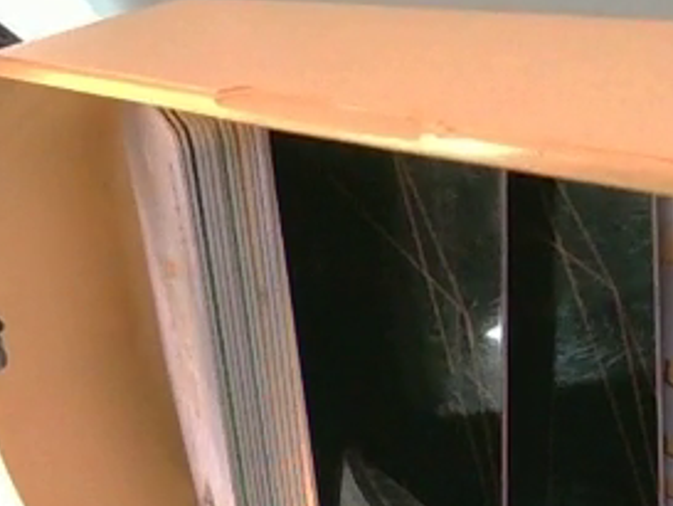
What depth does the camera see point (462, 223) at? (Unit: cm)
Its depth is about 12.2 centimeters.
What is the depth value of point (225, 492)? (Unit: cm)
It's roughly 14.8 centimeters from the lens.
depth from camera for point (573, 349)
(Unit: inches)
4.7 inches or so.
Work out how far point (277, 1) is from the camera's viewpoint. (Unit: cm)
That's 15.5 centimeters.
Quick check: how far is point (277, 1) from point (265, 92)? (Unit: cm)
My estimate is 5.4 centimeters.
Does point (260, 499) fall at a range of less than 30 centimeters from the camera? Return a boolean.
true
